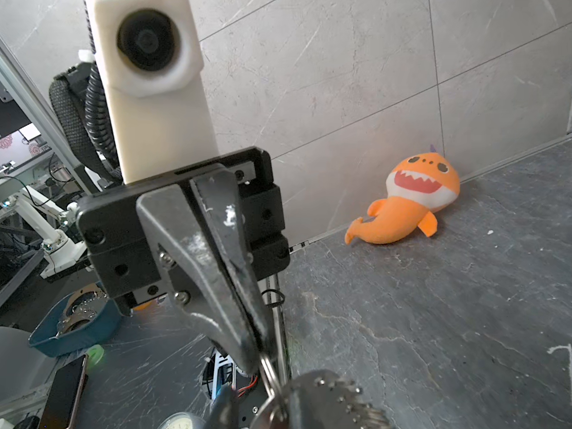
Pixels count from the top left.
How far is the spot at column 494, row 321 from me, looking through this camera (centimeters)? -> The spot at column 494, row 321 lies at roughly 41.9 centimeters from the camera.
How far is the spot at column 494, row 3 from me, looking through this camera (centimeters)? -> The spot at column 494, row 3 lies at roughly 60.5 centimeters from the camera.
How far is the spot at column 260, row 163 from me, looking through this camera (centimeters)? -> The spot at column 260, row 163 lies at roughly 17.1 centimeters from the camera.
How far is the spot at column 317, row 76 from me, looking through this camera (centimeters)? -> The spot at column 317, row 76 lies at roughly 61.9 centimeters from the camera.
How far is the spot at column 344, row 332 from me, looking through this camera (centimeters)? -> The spot at column 344, row 332 lies at roughly 48.4 centimeters from the camera.
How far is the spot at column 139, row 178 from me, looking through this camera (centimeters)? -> The spot at column 139, row 178 lies at roughly 14.8 centimeters from the camera.
